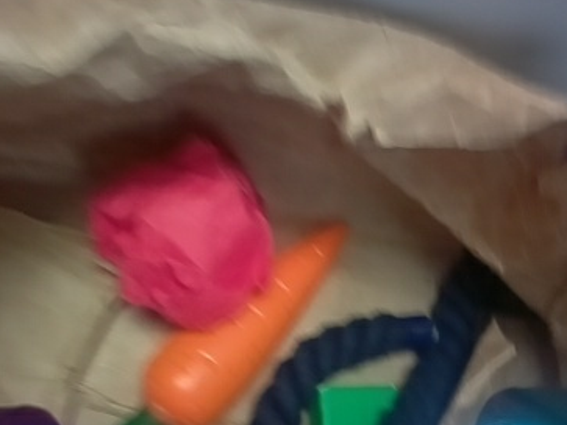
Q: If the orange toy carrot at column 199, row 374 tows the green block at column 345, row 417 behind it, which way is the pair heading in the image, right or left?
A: left
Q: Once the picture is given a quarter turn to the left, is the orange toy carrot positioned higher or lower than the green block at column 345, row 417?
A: lower
